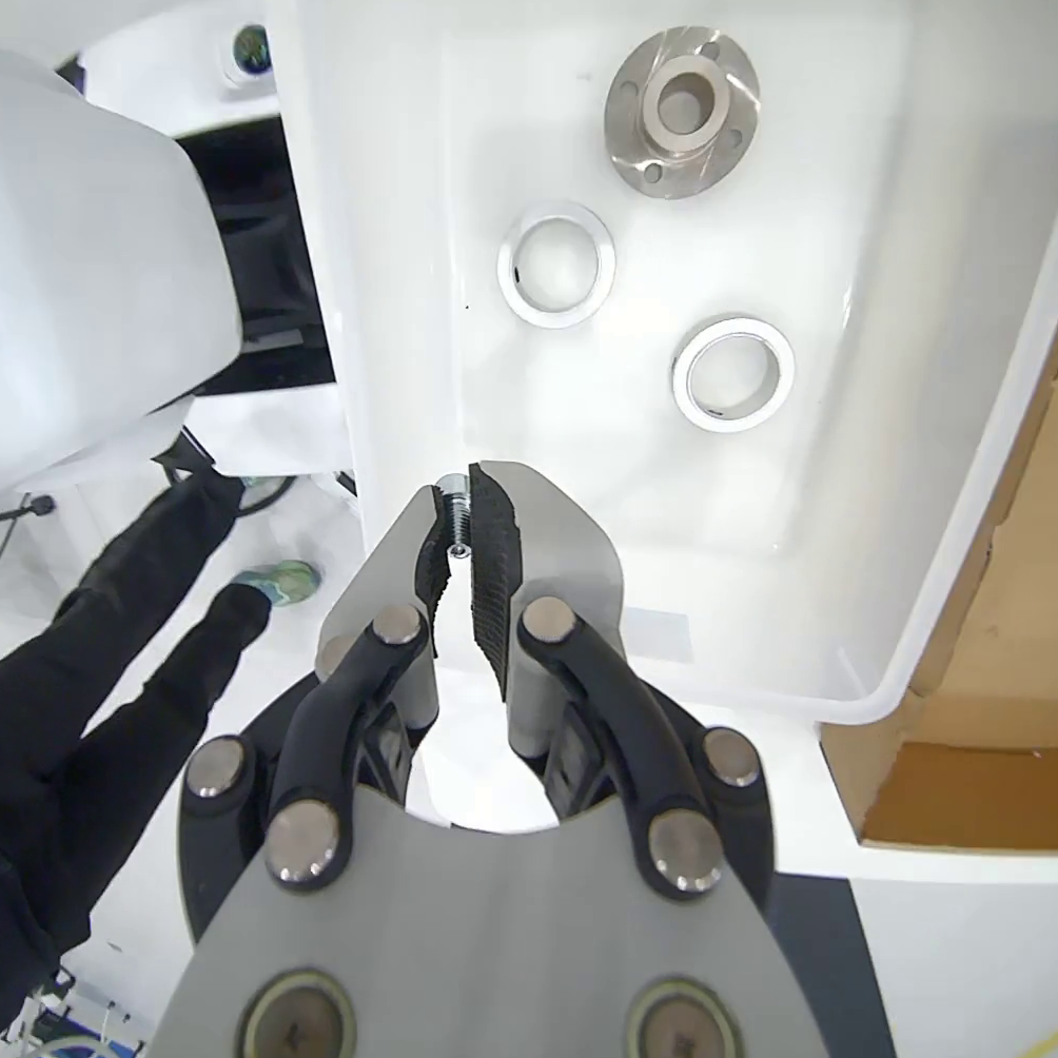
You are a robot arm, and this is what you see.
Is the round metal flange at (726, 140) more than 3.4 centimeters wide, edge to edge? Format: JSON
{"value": true}
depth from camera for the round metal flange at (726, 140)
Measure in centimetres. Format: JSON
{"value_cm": 17.6}
